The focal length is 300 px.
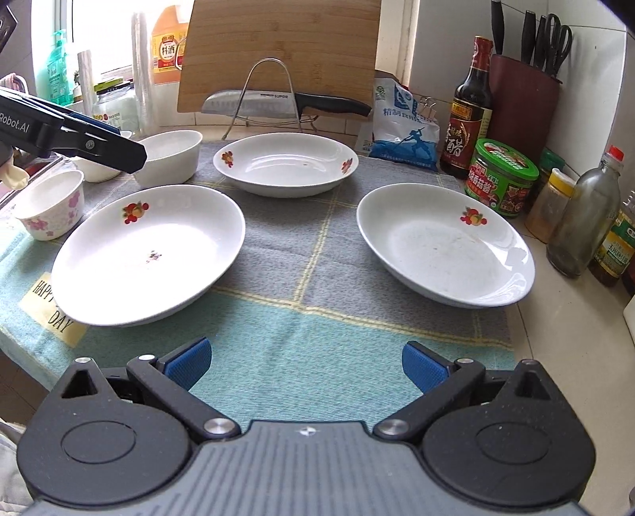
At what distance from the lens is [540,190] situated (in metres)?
0.316

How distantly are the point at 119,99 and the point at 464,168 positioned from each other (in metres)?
0.683

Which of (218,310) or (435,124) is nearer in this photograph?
(218,310)

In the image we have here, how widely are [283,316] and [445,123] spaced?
487mm

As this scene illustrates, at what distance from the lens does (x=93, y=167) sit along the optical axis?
32.5 cm

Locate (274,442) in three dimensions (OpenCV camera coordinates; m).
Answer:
(-0.007, 0.033, 0.051)

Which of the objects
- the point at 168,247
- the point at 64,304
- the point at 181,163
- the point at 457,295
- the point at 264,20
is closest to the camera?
the point at 64,304

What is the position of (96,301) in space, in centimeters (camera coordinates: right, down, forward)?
(-17.3, 2.3, 19.6)

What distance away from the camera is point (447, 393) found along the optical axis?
0.068 metres

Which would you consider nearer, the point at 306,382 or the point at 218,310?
the point at 306,382

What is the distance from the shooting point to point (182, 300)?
17.2cm

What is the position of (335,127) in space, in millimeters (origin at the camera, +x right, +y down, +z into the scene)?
(54, -284, 525)

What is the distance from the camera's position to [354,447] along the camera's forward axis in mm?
50

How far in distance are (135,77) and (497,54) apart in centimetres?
67.1

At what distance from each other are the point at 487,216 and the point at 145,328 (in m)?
0.349

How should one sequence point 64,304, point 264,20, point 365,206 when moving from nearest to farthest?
point 64,304 → point 365,206 → point 264,20

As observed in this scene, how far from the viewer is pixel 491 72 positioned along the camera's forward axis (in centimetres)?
32.1

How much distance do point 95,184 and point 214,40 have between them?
0.330 metres

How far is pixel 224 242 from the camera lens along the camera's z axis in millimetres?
241

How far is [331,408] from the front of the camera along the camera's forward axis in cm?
16.2

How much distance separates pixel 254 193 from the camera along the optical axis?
1.014 ft

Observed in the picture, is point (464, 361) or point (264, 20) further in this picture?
point (264, 20)

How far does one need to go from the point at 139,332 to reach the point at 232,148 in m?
0.283
